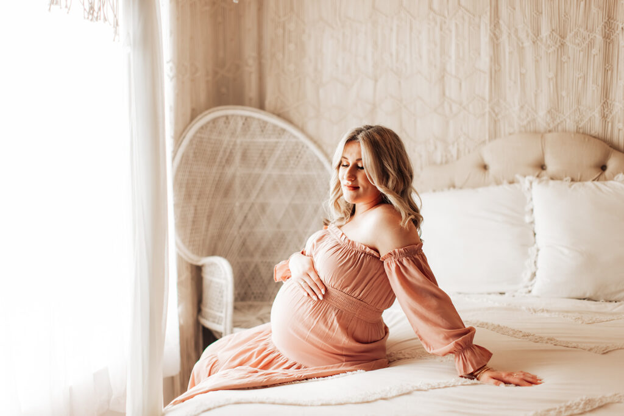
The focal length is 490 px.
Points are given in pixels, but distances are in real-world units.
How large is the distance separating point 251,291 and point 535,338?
1.60 metres

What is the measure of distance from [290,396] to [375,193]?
0.61m

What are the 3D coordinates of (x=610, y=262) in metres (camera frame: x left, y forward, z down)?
(-1.18, 1.92, 0.21)

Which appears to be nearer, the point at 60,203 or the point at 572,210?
the point at 60,203

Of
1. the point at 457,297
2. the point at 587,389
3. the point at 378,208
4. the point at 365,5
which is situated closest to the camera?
the point at 587,389

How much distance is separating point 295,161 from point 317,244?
1.25 metres

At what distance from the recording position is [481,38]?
94.9 inches

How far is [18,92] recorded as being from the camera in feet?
4.19

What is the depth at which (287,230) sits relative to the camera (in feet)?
8.86

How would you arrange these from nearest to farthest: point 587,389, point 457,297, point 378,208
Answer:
point 587,389
point 378,208
point 457,297

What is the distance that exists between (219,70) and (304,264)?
1649 mm

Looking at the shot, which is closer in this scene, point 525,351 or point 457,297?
point 525,351

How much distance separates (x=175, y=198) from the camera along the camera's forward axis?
88.9 inches

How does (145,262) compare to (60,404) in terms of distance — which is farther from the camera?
(60,404)

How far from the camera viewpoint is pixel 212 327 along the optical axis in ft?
7.68

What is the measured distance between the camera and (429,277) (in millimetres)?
1244

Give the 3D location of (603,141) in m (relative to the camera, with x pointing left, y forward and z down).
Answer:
(-1.38, 2.29, -0.32)

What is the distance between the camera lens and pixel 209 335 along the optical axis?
261 centimetres

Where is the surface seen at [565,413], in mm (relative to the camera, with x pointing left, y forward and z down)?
(-524, 1005, 426)

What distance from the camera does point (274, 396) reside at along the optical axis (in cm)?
112

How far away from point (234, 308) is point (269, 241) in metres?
0.41

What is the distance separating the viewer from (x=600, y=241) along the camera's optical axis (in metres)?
1.95

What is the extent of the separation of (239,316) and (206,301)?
0.18 m
